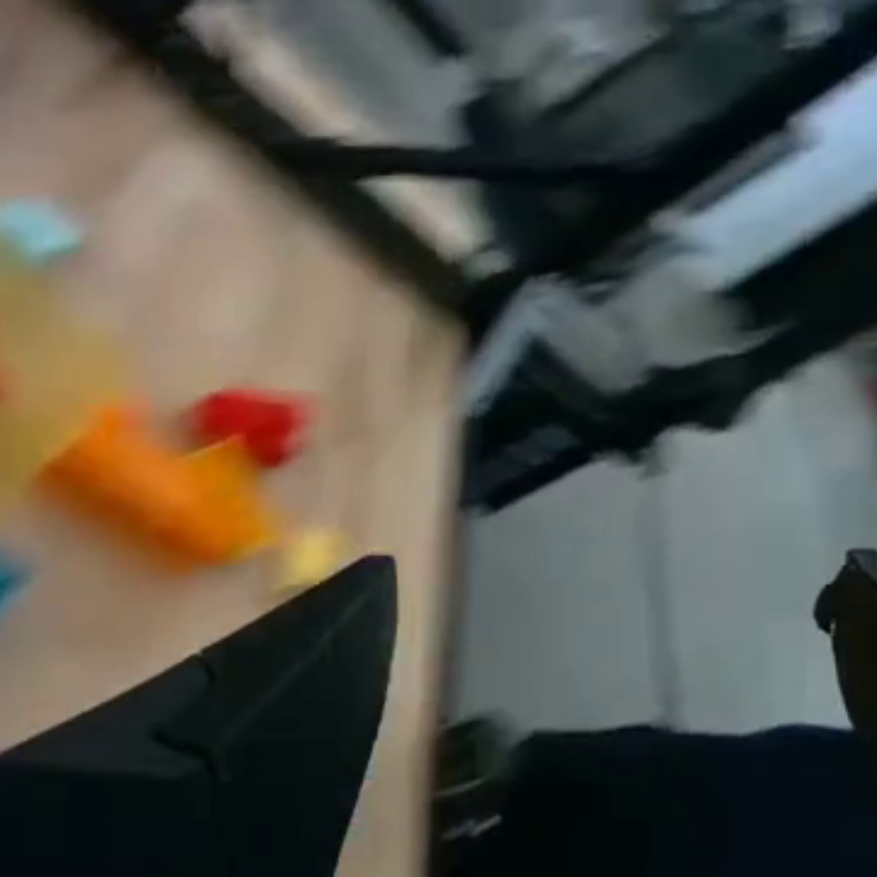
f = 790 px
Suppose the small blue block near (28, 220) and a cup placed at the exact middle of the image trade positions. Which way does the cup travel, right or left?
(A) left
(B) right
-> A
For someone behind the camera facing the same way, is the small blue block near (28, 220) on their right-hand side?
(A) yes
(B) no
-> B
